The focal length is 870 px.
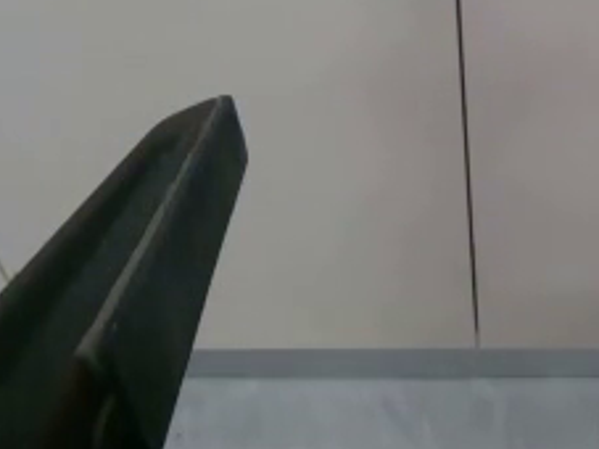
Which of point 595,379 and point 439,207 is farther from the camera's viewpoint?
point 595,379

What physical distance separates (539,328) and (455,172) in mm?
205

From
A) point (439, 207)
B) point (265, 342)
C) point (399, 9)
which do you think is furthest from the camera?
point (265, 342)

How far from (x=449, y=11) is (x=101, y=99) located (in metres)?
0.264

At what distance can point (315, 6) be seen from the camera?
0.582m

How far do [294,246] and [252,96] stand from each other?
0.509 ft

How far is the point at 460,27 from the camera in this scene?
57.3cm

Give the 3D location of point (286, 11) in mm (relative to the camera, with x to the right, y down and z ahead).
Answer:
(-7, -144, 590)

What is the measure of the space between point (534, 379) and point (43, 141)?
0.521m

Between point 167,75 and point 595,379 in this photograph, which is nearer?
point 167,75

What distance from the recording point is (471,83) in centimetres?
60.5

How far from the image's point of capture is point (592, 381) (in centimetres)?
87.0

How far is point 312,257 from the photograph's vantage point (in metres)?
0.755

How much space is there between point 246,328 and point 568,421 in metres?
0.333

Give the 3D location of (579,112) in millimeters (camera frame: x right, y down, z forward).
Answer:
(204, -82, 603)

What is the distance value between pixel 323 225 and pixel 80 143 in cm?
19.4

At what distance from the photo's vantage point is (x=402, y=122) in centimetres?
64.0

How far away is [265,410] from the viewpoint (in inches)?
36.64

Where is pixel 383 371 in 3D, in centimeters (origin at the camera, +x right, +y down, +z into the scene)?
(9.1, 15.2, 92.1)

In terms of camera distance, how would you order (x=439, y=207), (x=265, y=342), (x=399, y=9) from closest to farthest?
(x=399, y=9)
(x=439, y=207)
(x=265, y=342)

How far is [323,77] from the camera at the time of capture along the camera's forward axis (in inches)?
24.53

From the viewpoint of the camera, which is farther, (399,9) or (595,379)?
(595,379)

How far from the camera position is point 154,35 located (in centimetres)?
62.1
